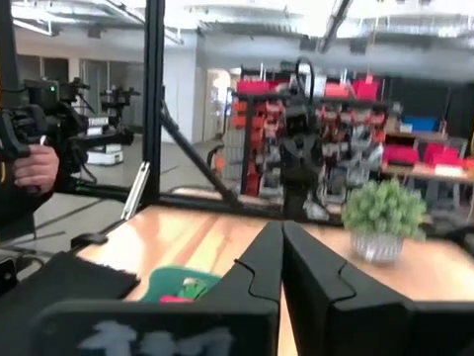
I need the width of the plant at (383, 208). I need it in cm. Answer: ~13.2 cm
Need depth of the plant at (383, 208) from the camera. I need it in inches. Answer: ~21.1 in
